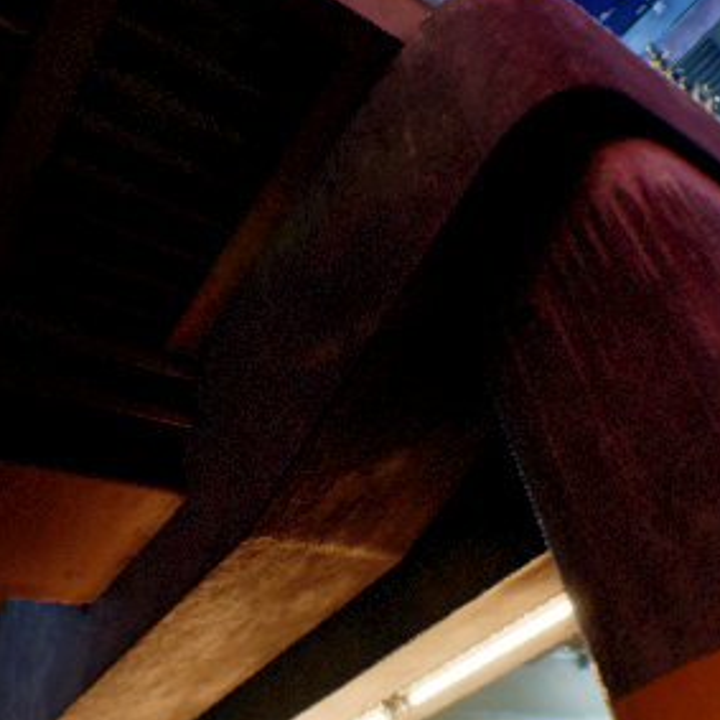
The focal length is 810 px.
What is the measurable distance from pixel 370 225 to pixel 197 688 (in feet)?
16.4

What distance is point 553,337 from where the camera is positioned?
4565 millimetres

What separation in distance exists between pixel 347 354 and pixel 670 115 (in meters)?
2.55

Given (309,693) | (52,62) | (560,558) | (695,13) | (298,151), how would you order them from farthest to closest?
(695,13)
(309,693)
(298,151)
(52,62)
(560,558)

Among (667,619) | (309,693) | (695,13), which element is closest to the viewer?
(667,619)

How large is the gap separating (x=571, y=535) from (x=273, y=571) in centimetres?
279

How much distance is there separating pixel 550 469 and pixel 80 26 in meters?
3.86

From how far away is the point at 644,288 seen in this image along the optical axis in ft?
13.6

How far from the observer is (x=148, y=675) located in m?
7.25

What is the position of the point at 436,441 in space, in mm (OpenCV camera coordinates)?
(548, 602, 5779)

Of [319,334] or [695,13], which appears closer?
[319,334]

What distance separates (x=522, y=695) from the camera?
15.4 m

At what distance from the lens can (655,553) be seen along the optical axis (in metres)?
3.69

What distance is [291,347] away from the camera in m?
5.80

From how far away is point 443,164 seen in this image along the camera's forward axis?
4.91 m

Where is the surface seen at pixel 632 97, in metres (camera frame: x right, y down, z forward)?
(1.57, -1.49, 4.82)

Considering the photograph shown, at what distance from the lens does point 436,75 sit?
5225 mm

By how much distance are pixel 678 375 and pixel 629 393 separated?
0.88 feet

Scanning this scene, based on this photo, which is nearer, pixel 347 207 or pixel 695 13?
pixel 347 207

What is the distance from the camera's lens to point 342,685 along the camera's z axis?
21.7ft

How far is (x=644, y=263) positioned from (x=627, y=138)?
3.23ft

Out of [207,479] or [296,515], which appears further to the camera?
[207,479]

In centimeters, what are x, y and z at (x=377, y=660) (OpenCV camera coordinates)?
(15, 242, 635)
